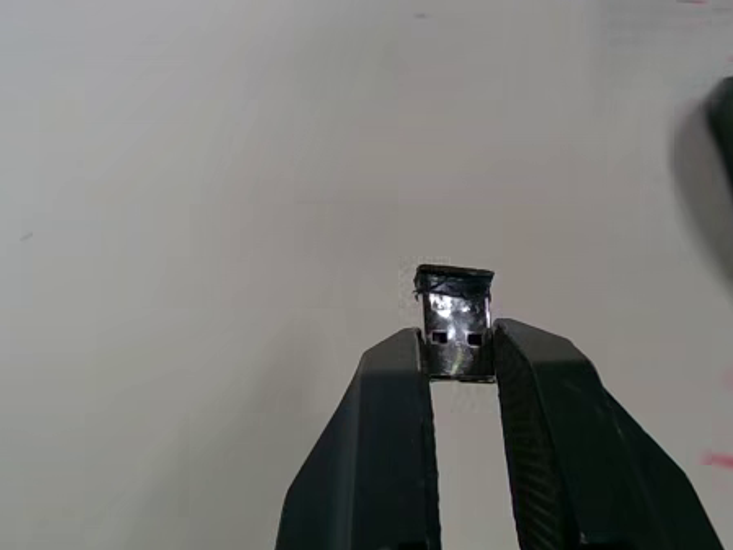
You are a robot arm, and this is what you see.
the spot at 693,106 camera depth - 234 mm
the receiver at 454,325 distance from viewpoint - 105 mm
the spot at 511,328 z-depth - 92 mm
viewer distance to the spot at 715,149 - 219 mm
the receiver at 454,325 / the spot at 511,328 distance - 14 mm
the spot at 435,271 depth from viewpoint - 112 mm
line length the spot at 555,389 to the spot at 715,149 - 187 mm
